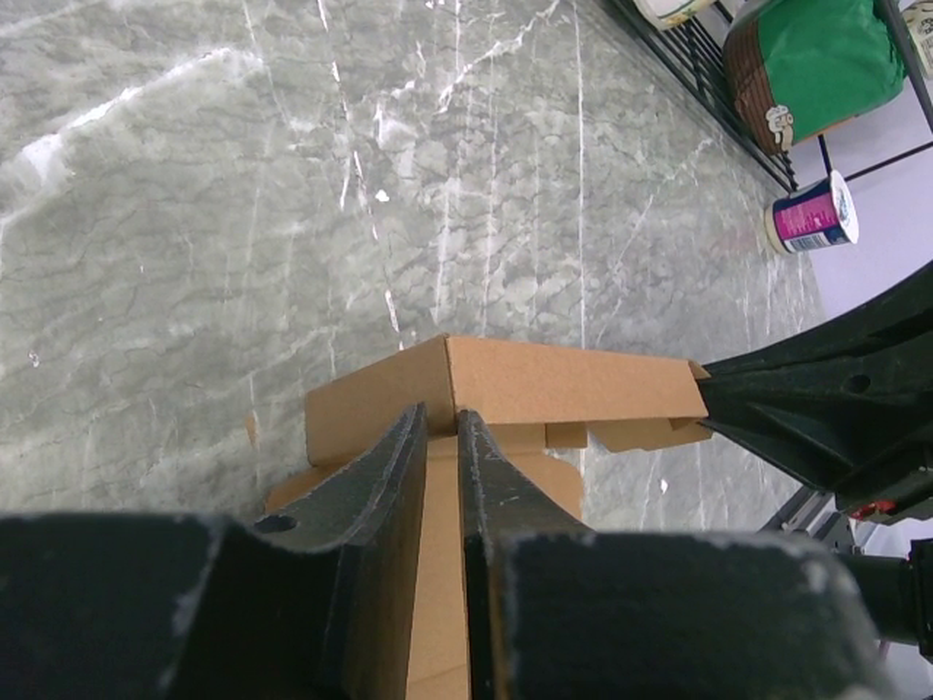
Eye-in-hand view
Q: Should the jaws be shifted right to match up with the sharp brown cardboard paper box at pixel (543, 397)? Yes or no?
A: Yes.
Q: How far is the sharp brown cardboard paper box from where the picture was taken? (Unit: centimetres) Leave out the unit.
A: 16.8
